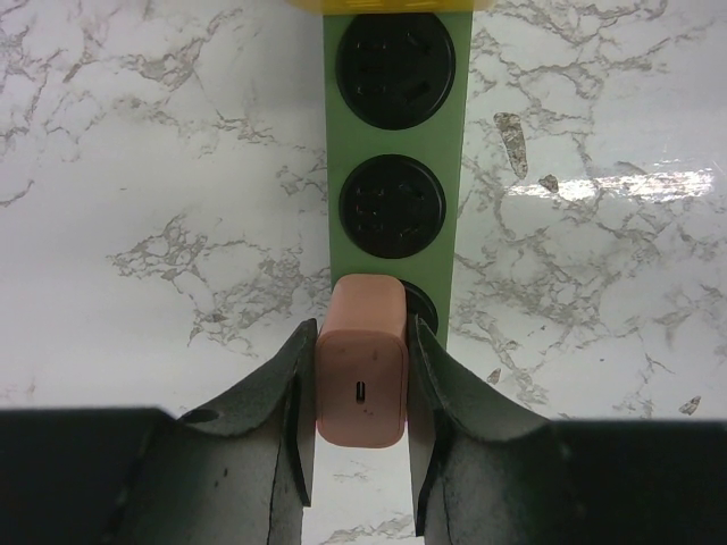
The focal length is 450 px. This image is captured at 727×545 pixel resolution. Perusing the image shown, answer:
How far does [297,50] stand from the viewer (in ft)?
0.544

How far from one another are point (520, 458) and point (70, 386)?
28.2cm

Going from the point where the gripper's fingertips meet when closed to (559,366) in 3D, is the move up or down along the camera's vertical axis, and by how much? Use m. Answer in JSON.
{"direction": "down", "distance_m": 0.024}

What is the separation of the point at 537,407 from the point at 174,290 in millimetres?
183

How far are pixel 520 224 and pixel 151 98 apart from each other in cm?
15.8

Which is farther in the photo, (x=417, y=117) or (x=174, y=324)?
(x=174, y=324)

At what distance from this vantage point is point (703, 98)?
156 mm

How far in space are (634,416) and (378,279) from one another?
0.484ft

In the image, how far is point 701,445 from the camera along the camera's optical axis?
3.2cm

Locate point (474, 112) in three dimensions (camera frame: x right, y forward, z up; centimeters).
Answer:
(3.9, 16.7, 6.0)

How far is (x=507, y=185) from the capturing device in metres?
0.175

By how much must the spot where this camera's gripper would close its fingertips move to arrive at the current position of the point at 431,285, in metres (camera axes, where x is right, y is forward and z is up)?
(0.024, 0.016, 0.014)

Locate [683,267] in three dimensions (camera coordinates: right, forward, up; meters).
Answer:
(0.127, 0.179, 0.003)

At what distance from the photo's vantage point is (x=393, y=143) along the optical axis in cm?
14.7

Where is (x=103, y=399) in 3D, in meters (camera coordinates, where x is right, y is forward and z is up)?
(-0.148, 0.246, -0.070)

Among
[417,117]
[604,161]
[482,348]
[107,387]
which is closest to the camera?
[417,117]

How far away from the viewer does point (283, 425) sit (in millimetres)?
67

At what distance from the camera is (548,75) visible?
159 millimetres

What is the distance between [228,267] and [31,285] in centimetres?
10.8

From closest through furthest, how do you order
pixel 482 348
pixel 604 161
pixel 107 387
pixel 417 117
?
pixel 417 117 < pixel 604 161 < pixel 482 348 < pixel 107 387

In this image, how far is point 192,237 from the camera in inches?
7.90

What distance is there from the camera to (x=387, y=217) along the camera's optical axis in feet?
0.510

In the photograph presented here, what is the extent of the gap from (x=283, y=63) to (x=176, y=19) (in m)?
0.043

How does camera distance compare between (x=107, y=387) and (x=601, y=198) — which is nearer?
(x=601, y=198)

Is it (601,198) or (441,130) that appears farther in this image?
(601,198)

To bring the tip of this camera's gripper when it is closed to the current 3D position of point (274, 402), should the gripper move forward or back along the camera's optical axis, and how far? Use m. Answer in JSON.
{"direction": "back", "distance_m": 0.069}

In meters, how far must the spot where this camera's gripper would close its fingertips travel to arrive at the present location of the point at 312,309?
0.063
